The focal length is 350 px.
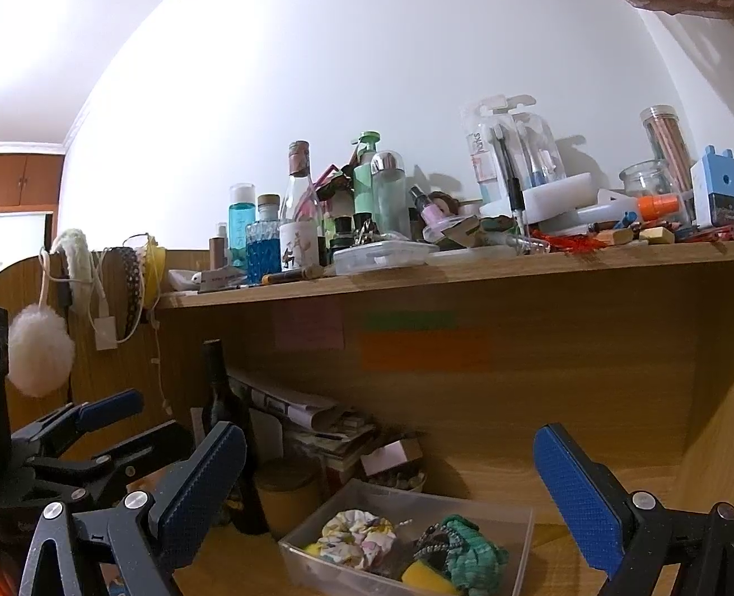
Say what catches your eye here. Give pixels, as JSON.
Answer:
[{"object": "pompom", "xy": [40, 350]}]

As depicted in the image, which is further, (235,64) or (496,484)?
(235,64)

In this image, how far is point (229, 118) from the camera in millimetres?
690

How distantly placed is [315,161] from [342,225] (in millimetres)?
245

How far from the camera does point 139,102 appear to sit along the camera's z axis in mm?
931

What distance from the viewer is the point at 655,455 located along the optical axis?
0.336 metres

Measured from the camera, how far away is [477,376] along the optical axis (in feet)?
1.539

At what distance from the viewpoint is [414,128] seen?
500mm

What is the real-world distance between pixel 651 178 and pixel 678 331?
227 mm

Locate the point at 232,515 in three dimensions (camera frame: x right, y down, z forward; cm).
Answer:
(-20.4, 31.1, 40.6)

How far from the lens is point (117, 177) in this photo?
3.225 feet

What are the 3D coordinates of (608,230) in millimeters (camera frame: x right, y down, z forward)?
(183, -56, 215)

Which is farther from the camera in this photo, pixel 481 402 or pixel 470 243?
pixel 481 402

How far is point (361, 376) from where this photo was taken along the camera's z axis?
0.554 m

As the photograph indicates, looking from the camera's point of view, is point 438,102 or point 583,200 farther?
point 438,102

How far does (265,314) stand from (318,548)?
0.438 metres

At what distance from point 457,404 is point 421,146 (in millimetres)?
397

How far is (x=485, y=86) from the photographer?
443 millimetres
